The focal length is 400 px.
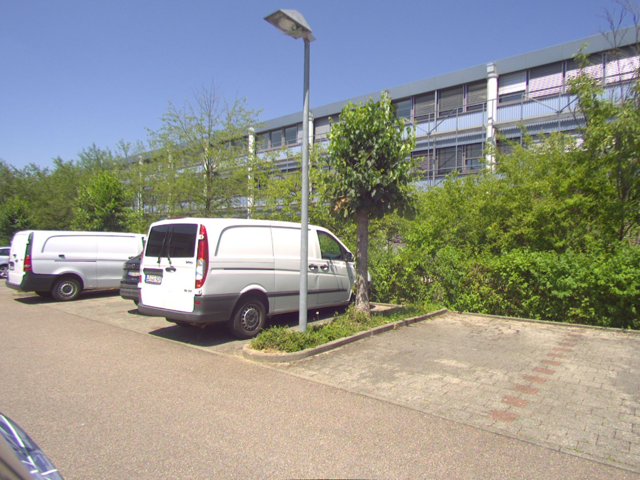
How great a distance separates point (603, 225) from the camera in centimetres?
790

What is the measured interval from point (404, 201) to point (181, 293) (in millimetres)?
4125

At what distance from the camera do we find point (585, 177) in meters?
8.57

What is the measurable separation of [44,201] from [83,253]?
23.2 m

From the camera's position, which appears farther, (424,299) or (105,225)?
(105,225)

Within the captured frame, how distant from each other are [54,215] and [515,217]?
35.0 metres

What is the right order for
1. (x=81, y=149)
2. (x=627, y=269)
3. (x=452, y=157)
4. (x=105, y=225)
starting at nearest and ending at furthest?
(x=627, y=269) → (x=105, y=225) → (x=452, y=157) → (x=81, y=149)

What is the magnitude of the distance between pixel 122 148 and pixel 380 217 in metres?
29.1

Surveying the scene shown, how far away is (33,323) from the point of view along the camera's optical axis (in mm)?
7969

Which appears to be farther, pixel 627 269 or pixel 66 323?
pixel 66 323

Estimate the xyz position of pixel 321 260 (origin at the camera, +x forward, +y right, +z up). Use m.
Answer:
(7.73, 0.04, -0.39)

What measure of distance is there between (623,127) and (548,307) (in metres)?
3.38

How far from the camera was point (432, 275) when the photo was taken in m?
9.23

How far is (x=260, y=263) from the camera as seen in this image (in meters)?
6.48

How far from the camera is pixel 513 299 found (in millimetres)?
8327

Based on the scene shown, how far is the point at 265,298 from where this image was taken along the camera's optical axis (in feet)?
21.3

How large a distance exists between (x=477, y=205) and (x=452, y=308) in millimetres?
2659

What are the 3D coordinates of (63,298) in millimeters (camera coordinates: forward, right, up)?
(10835, -6798, -1501)

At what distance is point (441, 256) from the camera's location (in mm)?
10666

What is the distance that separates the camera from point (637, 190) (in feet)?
29.4

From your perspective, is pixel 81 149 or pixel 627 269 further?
pixel 81 149

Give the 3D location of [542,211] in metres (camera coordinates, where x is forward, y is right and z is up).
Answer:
(7.74, 4.40, 0.55)

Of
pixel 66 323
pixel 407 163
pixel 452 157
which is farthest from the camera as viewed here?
pixel 452 157
